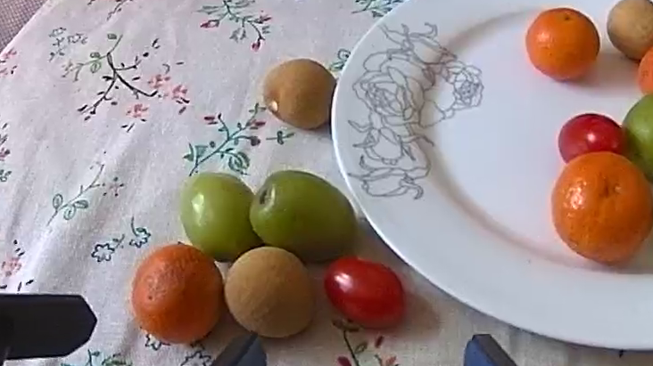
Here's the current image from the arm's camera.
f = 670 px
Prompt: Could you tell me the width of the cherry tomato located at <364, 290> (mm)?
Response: Roughly 25 millimeters

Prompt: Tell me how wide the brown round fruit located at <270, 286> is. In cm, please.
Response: Roughly 2.7 centimeters

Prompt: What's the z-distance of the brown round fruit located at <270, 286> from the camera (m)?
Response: Roughly 0.197 meters

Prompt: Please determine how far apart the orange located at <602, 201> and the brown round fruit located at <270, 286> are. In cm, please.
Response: Roughly 10.3 centimeters

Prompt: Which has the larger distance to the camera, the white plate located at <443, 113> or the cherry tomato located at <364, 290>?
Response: The white plate

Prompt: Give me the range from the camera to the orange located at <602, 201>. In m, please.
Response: Roughly 0.190 meters

